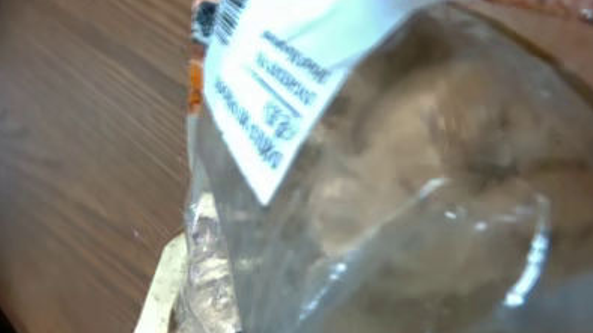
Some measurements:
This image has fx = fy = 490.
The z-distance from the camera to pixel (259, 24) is 16.0 cm.
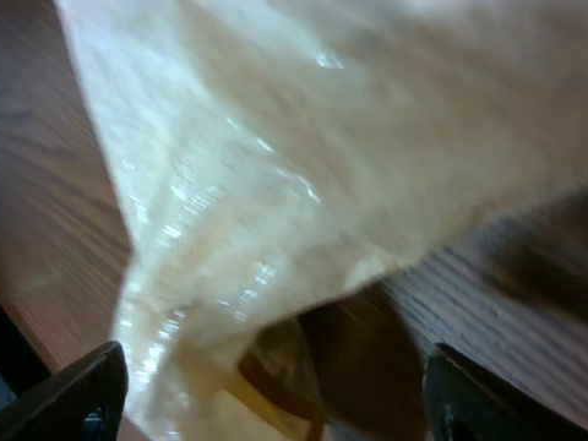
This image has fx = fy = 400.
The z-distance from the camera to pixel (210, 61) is 11.9 cm.
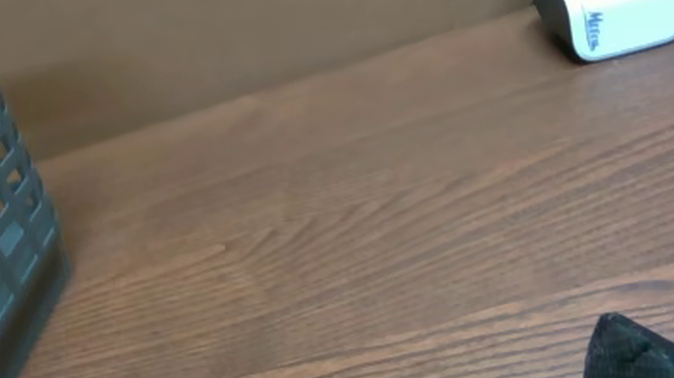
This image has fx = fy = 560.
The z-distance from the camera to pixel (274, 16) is 58.9 cm.
